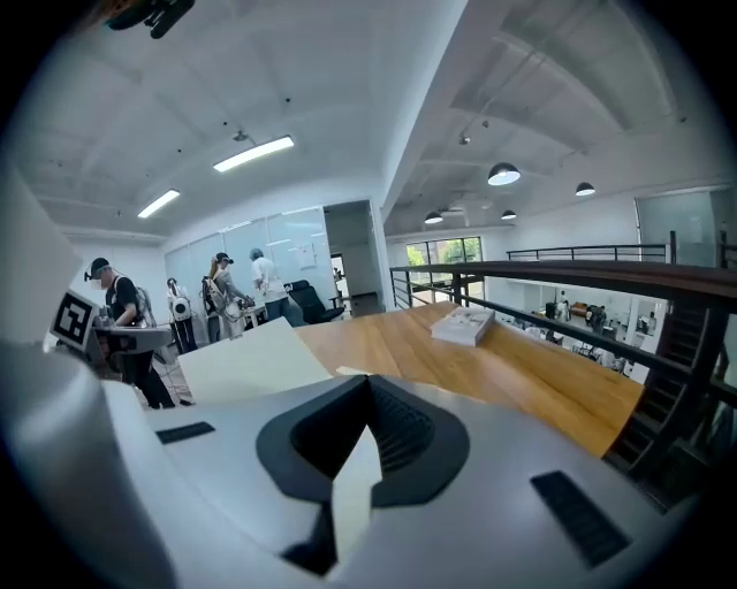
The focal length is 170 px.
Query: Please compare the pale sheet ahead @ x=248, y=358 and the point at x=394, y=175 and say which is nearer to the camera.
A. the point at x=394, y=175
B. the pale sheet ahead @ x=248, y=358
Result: B.
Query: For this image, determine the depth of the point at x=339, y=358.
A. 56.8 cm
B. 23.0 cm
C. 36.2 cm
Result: A.
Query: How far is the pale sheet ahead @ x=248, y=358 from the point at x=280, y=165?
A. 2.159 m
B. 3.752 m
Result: B.
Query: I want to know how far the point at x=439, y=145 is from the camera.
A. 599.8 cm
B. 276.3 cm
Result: B.
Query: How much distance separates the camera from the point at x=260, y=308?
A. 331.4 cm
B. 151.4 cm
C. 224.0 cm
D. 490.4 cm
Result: C.
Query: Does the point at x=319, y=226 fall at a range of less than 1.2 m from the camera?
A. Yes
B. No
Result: B.
